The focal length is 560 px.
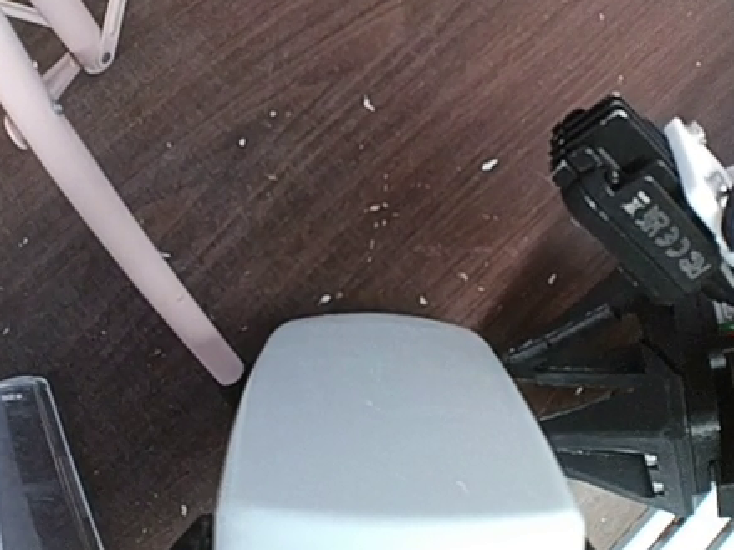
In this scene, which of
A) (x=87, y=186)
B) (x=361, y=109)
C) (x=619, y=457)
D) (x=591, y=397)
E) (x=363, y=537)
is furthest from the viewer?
(x=361, y=109)

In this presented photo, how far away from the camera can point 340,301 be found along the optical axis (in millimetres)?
260

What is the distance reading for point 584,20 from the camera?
293 millimetres

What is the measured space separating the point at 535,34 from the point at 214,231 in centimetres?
20.7

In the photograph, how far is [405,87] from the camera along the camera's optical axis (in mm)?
282

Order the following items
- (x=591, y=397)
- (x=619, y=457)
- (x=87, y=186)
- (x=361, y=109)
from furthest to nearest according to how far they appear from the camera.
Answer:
(x=361, y=109) > (x=591, y=397) > (x=619, y=457) > (x=87, y=186)

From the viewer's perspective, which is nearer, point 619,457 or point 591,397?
point 619,457

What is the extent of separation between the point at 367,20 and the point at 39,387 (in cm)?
26.1

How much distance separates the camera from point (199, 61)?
0.937ft

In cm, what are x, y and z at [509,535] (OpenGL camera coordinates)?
(1.9, -3.5, -6.8)

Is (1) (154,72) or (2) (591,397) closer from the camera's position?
(2) (591,397)

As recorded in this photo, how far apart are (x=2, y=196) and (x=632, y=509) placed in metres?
0.372

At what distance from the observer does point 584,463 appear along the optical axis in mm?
190

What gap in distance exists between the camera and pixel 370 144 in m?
0.276

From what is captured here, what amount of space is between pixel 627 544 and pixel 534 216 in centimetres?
17.1

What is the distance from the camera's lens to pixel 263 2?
11.55 inches

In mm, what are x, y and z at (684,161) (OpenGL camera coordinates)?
(74, 26, -116)

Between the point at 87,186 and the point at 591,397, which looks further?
the point at 591,397

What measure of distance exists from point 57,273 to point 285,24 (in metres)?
0.182

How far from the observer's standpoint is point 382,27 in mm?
290

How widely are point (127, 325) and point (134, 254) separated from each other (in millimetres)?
100

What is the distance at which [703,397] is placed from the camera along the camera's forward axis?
0.142 meters

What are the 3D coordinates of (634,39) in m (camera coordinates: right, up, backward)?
(0.161, 0.141, -0.291)
